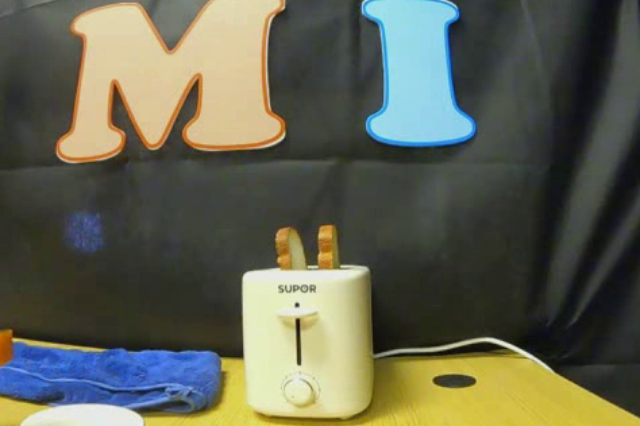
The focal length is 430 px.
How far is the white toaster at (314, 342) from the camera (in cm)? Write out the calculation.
Actual size ~ 12.4 cm
Edge pixels: (243, 345), (370, 340)
Size in the image = sqrt((370 - 243)**2 + (345 - 340)**2) = 127 px
Depth = focal length * actual size / size in the image = 430 * 12.4 / 127 = 42.0 cm
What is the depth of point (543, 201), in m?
0.604
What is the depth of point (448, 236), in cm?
61.4
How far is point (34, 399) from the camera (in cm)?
35.6
